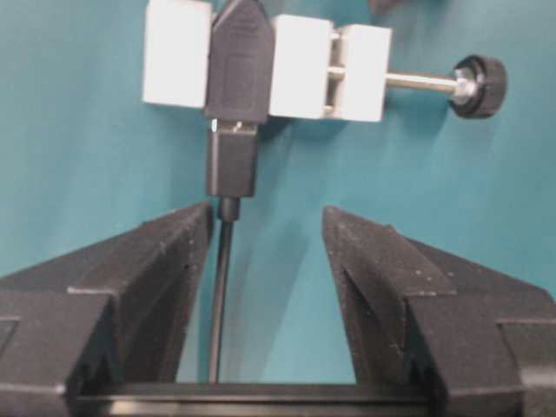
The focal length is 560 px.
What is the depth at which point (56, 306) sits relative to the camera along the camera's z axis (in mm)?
80

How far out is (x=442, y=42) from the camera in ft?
0.647

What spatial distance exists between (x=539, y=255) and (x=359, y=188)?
8.2 cm

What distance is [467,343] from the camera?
7.5 centimetres

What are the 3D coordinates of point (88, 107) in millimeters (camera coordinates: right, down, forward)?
(-58, -34, 175)

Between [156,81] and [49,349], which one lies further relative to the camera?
[156,81]

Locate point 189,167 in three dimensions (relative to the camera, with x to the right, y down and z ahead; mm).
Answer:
(-28, -16, 185)

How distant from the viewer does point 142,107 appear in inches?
7.01

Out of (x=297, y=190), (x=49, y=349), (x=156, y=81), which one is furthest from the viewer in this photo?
(x=297, y=190)

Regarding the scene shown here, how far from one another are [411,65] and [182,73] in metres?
0.087

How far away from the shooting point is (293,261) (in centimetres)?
19.8

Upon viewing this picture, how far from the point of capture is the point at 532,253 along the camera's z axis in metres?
0.223

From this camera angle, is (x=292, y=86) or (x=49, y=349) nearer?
(x=49, y=349)

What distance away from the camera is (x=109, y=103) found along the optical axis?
17.6 cm

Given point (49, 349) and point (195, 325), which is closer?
point (49, 349)

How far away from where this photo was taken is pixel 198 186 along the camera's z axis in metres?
0.187

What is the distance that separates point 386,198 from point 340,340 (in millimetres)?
55

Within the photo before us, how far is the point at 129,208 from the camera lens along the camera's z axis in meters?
0.183

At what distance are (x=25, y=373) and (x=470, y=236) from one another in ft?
0.597

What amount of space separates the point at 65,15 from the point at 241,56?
0.058 m

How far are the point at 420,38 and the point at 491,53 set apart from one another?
0.029 metres

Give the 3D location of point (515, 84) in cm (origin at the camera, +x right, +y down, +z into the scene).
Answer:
(8.9, -4.8, 20.7)

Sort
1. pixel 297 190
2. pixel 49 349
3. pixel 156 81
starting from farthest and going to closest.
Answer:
pixel 297 190 > pixel 156 81 > pixel 49 349
